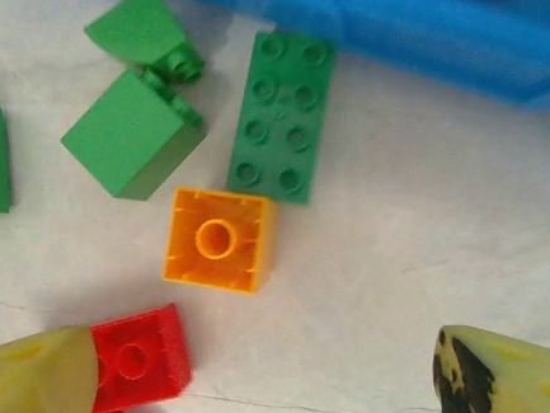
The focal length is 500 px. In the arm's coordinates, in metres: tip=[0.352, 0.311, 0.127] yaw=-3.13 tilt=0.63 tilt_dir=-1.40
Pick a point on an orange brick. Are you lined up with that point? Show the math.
Orange brick: at (219, 239)
Where the gripper would land if lowered straight down: (296, 296)
Offset right in the picture: about -0.025 m
Offset up in the picture: about 0.023 m
Picture right, in the arm's axes = (cos(yaw), sin(yaw)) = (cos(-3.13), sin(-3.13)) = (-1.000, -0.012)
Picture up, in the arm's axes = (-sin(yaw), cos(yaw)) = (0.012, -1.000)
Move = offset right * picture right + offset up * picture up = -0.025 * (-1.000, -0.012) + 0.023 * (0.012, -1.000) = (0.025, -0.023) m
Goal = tip + move = (0.352, 0.311) + (0.025, -0.023) = (0.377, 0.288) m
Length of the move = sqrt(0.025^2 + (-0.023)^2) = 0.034 m
Lined up (within 0.02 m)? 0.034 >= 0.02, so no
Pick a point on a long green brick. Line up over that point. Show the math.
Long green brick: at (282, 116)
Where the gripper would land if lowered straight down: (296, 296)
Offset right in the picture: about -0.002 m
Offset up in the picture: about 0.069 m
Picture right, in the arm's axes = (cos(yaw), sin(yaw)) = (cos(-3.13), sin(-3.13)) = (-1.000, -0.012)
Picture up, in the arm's axes = (-sin(yaw), cos(yaw)) = (0.012, -1.000)
Move = offset right * picture right + offset up * picture up = -0.002 * (-1.000, -0.012) + 0.069 * (0.012, -1.000) = (0.003, -0.069) m
Goal = tip + move = (0.352, 0.311) + (0.003, -0.069) = (0.355, 0.242) m
Length of the move = sqrt(0.003^2 + (-0.069)^2) = 0.069 m
Lined up to begin with (within 0.02 m)? 0.069 >= 0.02, so no
